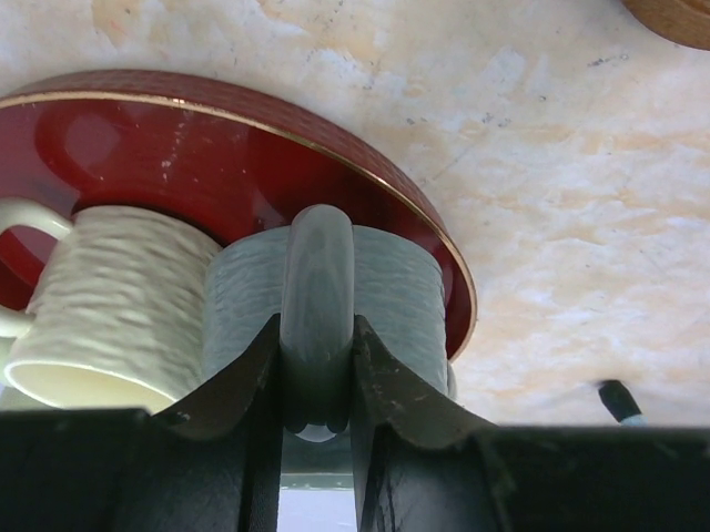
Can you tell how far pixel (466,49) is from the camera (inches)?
6.3
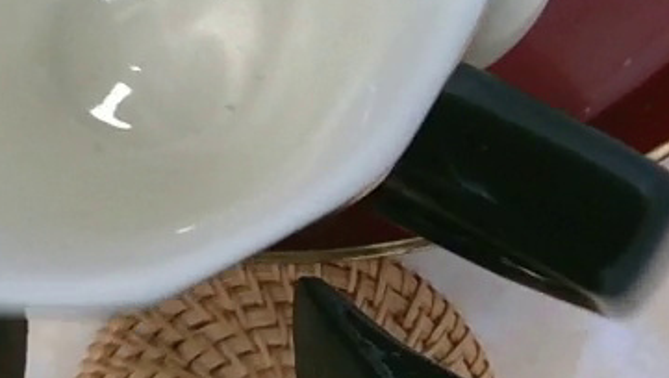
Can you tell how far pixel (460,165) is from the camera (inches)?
3.9
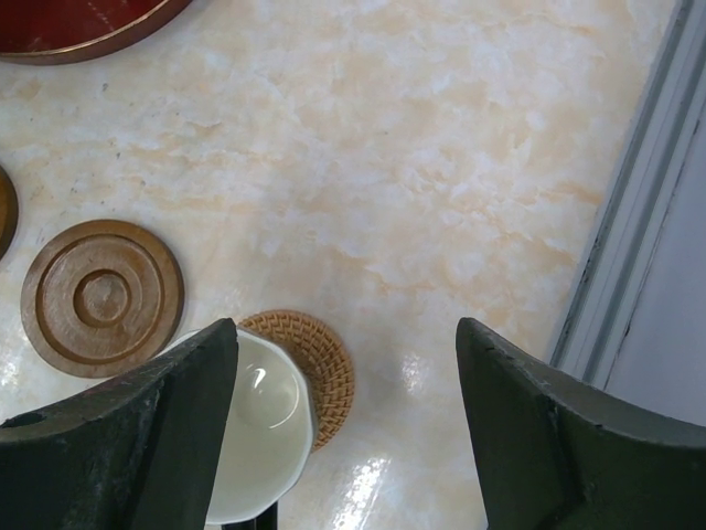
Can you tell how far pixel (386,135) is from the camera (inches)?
13.9
